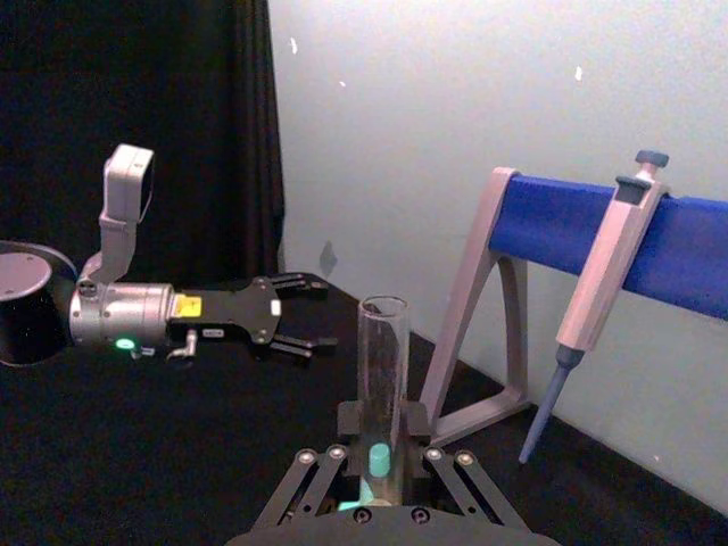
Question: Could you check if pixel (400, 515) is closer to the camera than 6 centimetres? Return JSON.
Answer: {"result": false}

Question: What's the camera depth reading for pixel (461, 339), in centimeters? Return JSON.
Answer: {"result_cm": 42.1}

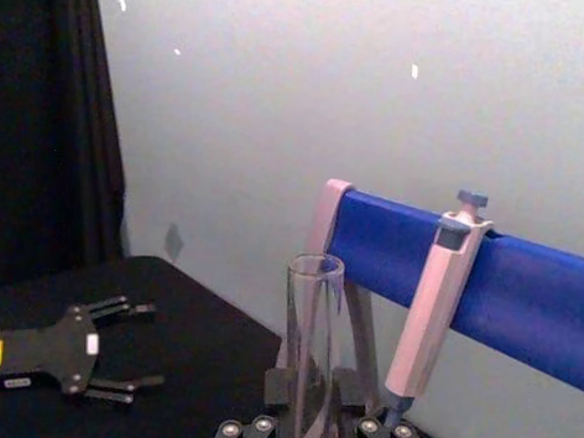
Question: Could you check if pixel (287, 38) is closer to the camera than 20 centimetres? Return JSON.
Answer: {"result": false}

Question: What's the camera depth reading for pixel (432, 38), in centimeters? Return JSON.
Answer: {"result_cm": 42.8}

